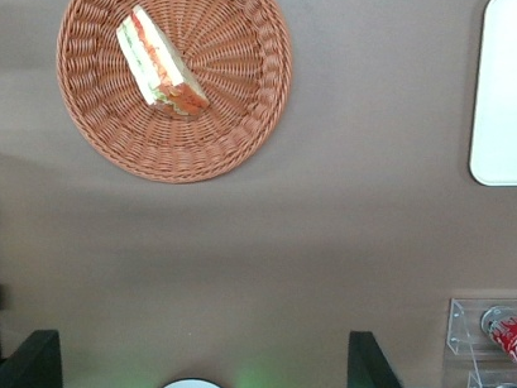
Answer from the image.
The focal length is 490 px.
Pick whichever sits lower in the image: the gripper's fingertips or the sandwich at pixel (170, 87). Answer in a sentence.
In the image, the gripper's fingertips appear lower than the sandwich at pixel (170, 87).

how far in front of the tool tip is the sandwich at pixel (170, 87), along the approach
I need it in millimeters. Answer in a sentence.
Only counting the approach direction, the sandwich at pixel (170, 87) is forward of the fingertip plane by 398 mm.

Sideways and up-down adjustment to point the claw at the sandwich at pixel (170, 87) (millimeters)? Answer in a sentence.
In the plane normal to the approach direction, the tool must move to align with the sandwich at pixel (170, 87) by 68 mm left and 92 mm up.

